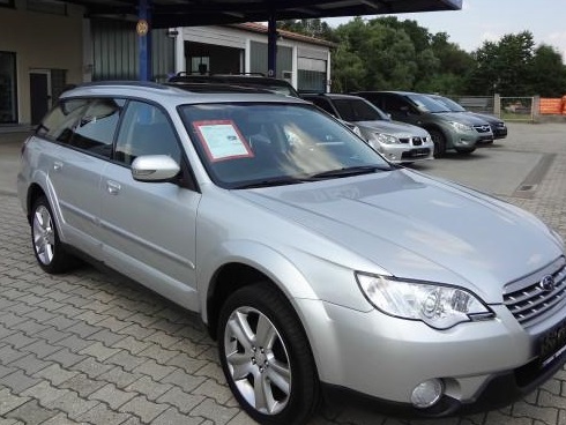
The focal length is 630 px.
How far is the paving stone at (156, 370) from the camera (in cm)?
361.3
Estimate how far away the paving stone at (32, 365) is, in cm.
366.2
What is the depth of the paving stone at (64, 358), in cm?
375.1
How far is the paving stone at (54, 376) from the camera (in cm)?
353.5
